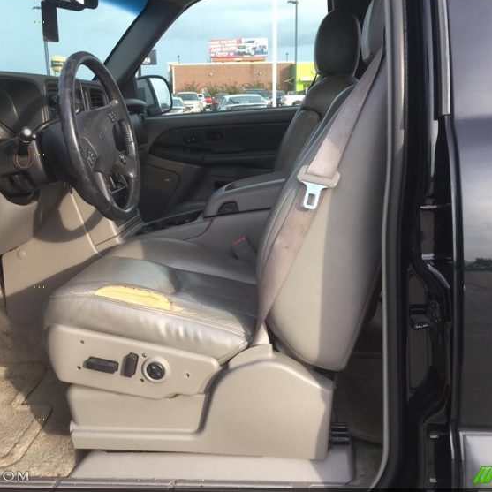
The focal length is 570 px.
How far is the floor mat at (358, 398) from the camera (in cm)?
164.7
